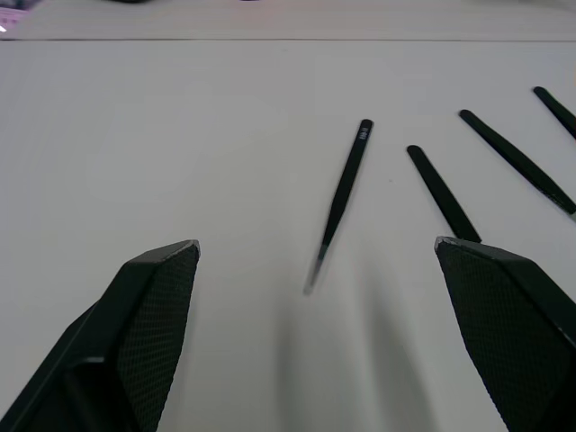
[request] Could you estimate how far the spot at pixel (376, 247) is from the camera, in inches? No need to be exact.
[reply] 6 in
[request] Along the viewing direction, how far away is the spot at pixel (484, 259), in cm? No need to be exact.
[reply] 8 cm
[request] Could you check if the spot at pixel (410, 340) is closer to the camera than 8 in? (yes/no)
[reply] yes
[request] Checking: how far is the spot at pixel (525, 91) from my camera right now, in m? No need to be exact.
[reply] 0.25 m
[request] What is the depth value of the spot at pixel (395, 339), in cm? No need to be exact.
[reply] 13 cm
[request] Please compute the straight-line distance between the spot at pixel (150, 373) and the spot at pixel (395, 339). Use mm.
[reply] 92 mm
